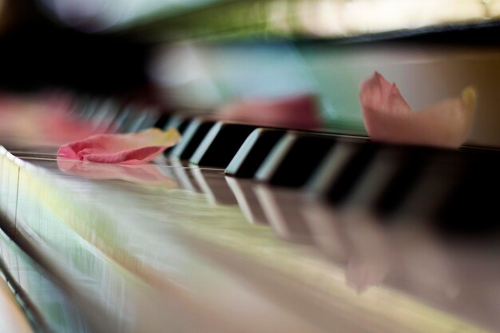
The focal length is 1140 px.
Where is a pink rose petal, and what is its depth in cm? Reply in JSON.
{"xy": [121, 146], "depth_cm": 42.6}
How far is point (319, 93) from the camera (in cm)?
54.3
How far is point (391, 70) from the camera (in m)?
0.473
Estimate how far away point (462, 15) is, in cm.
41.7
